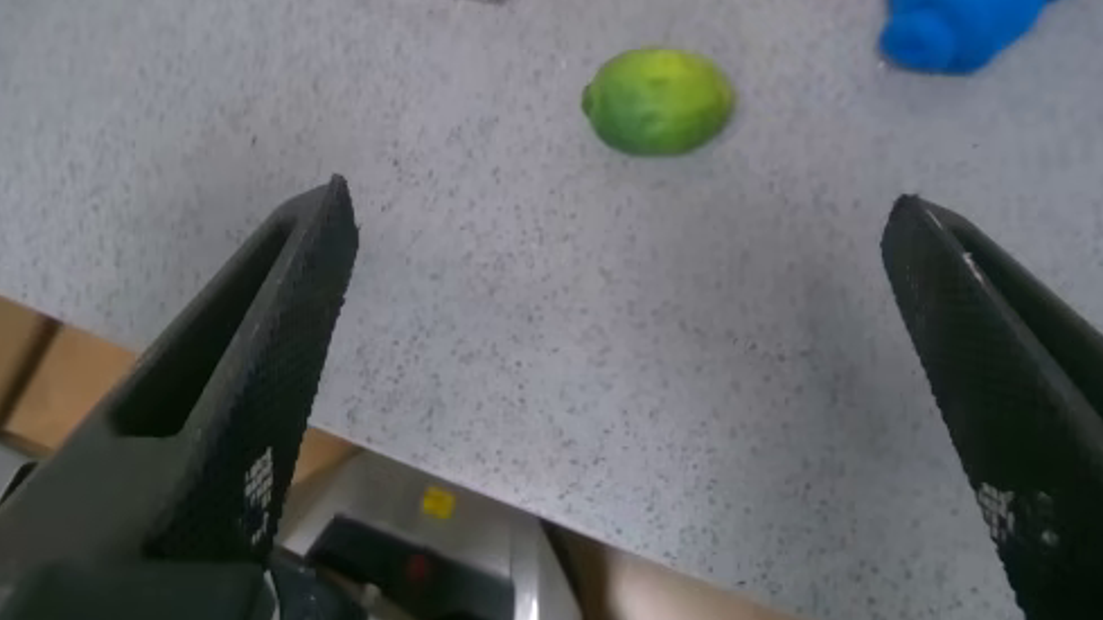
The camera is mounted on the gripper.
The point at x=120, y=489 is 357 mm above the countertop.
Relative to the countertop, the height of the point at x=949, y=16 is 48 mm.
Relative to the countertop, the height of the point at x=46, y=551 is 361 mm.
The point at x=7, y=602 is 364 mm above the countertop.
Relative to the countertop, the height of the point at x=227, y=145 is 0 mm.
